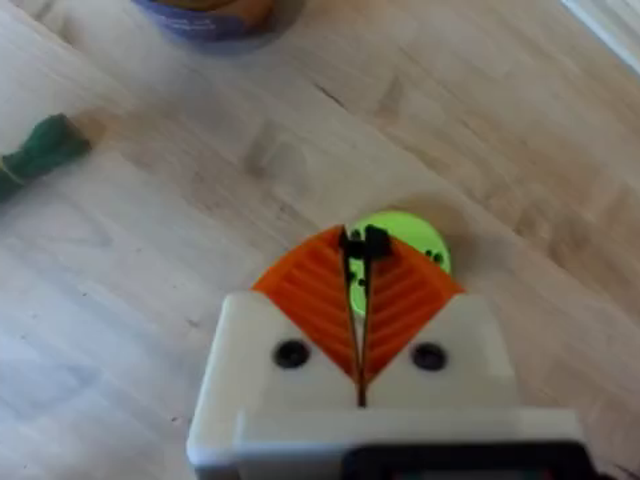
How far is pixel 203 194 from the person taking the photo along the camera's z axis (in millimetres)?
390

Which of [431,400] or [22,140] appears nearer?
[431,400]

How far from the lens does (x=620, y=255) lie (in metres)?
0.404

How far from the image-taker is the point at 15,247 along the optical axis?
0.382m

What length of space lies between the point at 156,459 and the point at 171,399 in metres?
0.046

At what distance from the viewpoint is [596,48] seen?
408mm

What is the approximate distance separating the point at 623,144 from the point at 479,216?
147 millimetres

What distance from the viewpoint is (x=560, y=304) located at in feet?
1.310

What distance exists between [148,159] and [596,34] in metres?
0.388

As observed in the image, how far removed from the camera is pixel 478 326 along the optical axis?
0.509 feet

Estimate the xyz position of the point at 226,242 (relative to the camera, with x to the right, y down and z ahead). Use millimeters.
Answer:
(-74, 2, 390)

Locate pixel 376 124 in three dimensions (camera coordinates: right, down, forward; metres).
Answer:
(0.047, -0.095, 0.400)

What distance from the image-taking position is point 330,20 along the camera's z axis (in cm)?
40.3

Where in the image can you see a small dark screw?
[366,246]

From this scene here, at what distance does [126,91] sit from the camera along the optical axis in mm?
392

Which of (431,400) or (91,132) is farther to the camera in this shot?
(91,132)

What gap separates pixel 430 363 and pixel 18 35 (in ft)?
1.351
